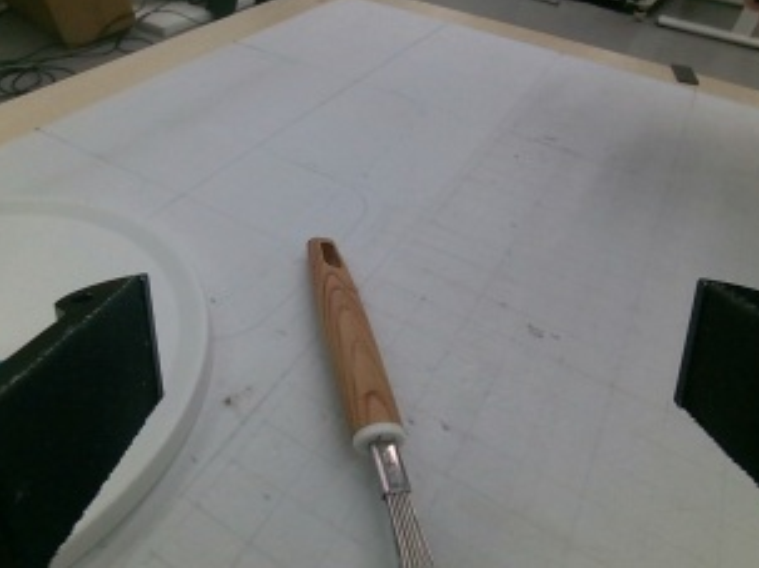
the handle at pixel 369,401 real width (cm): 2
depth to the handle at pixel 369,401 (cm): 20
